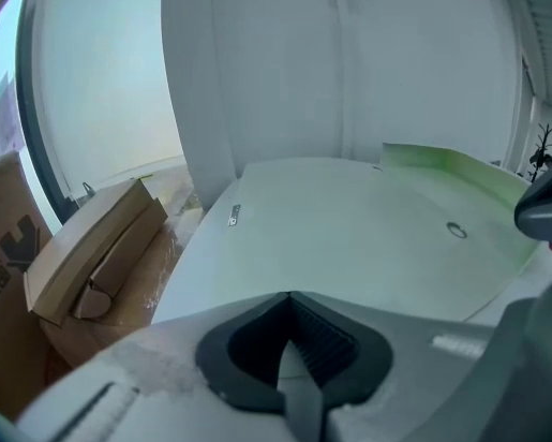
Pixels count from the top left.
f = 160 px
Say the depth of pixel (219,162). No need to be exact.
I'd say 31 cm.

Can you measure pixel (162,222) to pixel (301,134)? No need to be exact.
My estimate is 35 cm.

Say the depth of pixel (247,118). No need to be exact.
About 29 cm.

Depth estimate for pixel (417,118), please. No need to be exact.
Somewhere near 33 cm.

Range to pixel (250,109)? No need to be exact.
That's 28 cm.

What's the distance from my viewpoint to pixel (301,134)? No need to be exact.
Its depth is about 32 cm.

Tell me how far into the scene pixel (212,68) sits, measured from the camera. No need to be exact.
21 cm from the camera.

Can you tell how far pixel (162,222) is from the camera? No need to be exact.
29 cm, roughly.

